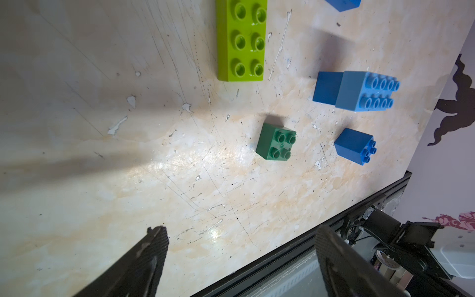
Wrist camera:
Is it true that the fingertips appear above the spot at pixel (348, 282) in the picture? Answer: Yes.
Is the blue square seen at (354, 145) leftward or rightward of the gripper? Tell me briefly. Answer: Hmm, right.
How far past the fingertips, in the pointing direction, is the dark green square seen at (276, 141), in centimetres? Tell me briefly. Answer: About 8.3 centimeters.
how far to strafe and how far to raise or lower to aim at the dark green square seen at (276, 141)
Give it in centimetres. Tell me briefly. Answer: About 3.6 centimeters to the right and 1.6 centimeters up.
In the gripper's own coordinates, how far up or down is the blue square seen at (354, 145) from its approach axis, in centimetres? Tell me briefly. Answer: Move the gripper 2.2 centimeters down.
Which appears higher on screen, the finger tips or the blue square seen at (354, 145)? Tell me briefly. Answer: The blue square seen at (354, 145) is higher in the picture.
